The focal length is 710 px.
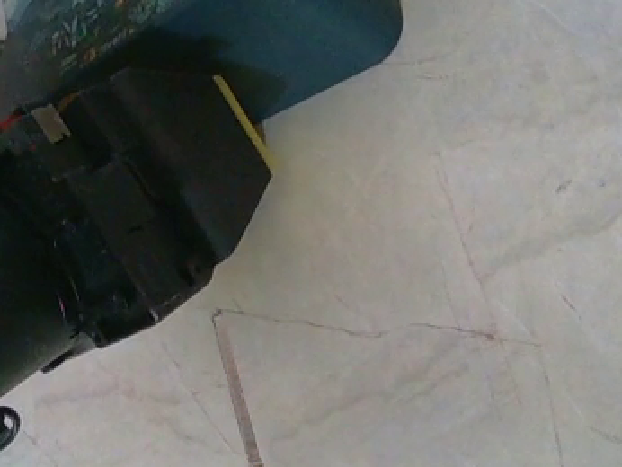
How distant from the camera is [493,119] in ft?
0.692

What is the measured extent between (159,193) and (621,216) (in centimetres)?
12.2

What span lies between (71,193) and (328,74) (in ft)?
0.327

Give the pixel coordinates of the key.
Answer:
(247, 415)

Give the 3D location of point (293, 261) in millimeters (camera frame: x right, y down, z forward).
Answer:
(-6, 10, 248)

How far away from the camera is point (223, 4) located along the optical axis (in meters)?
0.186

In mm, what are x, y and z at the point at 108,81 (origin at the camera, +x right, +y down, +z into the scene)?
(-55, -41, 193)

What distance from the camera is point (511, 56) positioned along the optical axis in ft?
0.691

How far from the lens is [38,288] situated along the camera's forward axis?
0.171m

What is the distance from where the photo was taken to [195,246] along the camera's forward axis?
7.83 inches

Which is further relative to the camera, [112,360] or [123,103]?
[112,360]

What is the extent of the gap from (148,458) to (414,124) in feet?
0.551

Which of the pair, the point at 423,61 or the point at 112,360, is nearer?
the point at 423,61

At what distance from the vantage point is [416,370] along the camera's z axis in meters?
0.213

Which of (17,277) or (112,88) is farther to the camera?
(112,88)

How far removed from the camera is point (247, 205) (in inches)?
8.41

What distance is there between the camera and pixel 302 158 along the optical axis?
25.3 centimetres

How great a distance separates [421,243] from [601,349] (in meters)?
0.060
